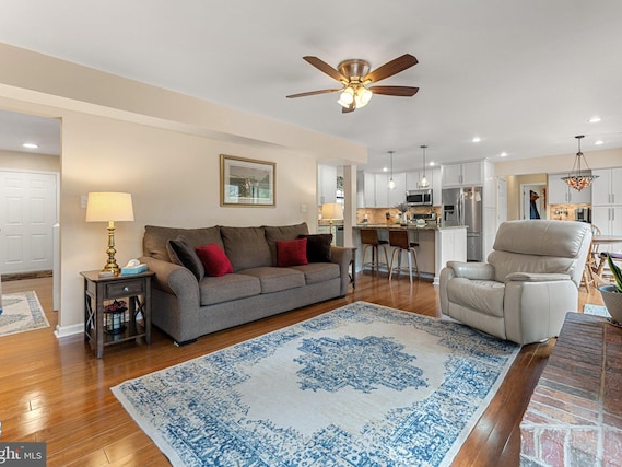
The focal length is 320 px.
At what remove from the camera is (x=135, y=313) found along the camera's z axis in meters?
3.10

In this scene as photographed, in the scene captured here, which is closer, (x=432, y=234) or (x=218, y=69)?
(x=218, y=69)

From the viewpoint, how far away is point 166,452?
1512 millimetres

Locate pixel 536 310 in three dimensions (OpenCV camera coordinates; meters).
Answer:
(1.76, 0.60, 2.46)

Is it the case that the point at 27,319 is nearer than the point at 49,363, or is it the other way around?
the point at 49,363

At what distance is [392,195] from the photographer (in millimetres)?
8570

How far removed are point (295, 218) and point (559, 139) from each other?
4406 mm

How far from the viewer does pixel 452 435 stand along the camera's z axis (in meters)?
1.57

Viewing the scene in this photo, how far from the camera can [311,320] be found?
3.36 meters

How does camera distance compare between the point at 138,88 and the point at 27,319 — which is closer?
the point at 138,88

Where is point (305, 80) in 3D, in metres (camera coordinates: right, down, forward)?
(-0.05, -1.40, 2.93)

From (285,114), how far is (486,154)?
4549 mm

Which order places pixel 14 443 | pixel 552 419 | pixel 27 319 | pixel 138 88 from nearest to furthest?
1. pixel 552 419
2. pixel 14 443
3. pixel 138 88
4. pixel 27 319

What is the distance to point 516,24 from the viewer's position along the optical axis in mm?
2087

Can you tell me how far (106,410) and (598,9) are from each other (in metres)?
3.77

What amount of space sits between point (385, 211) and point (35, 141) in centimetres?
756

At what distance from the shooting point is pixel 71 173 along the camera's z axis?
3067 millimetres

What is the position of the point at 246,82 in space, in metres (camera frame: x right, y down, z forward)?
(-0.60, -1.40, 3.01)

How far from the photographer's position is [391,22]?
2.08m

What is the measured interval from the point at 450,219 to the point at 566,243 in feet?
15.1

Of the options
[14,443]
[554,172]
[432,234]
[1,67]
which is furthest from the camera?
[554,172]

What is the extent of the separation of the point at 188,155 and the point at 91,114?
1.02 meters

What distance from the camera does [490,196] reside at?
23.0 ft
